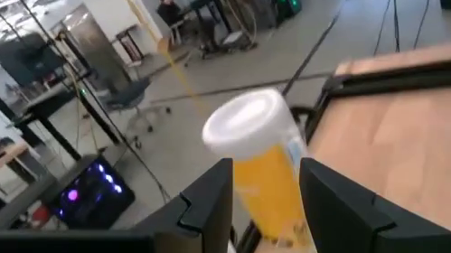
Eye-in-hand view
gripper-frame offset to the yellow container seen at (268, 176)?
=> right 24 mm, down 118 mm, forward 186 mm
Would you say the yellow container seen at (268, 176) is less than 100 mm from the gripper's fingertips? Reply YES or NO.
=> NO
